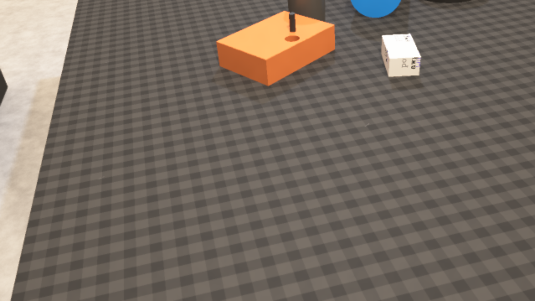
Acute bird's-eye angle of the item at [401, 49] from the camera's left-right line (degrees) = 87
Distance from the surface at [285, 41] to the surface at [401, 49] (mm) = 128
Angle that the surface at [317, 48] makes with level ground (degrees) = 90
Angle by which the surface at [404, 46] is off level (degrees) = 0
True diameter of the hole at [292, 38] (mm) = 18
